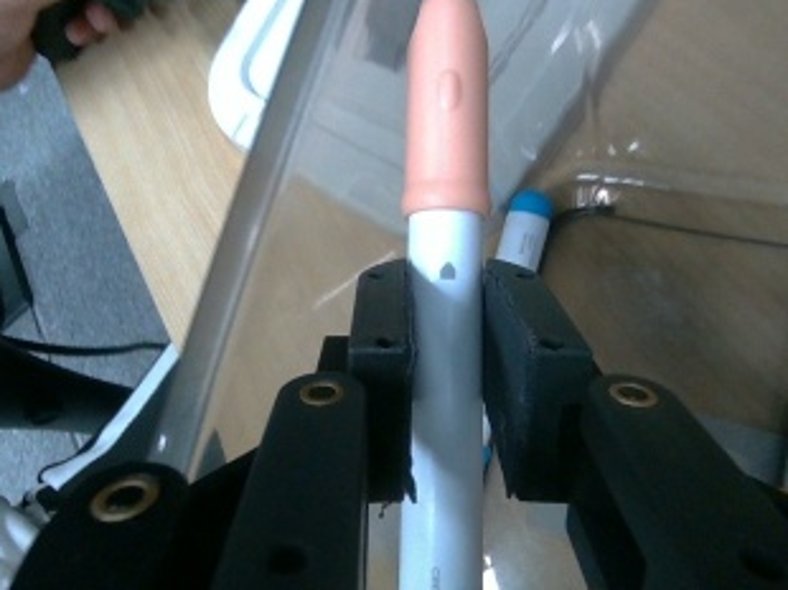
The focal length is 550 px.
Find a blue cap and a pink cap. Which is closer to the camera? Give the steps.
Blue cap: at (532, 202), depth ≈ 19.6 cm
Pink cap: at (448, 44), depth ≈ 10.2 cm
Depths: 10.2 < 19.6
Answer: pink cap
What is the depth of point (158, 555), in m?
0.051
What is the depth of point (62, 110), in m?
1.313
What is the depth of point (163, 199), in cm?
28.0
